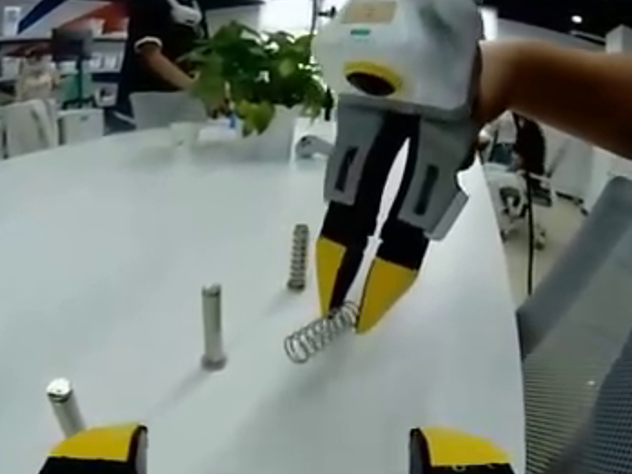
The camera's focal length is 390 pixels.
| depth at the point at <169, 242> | 0.40 m |
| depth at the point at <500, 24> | 4.01 m |
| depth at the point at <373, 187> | 0.22 m |
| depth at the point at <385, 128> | 0.21 m |
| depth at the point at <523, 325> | 0.33 m |
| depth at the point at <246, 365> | 0.24 m |
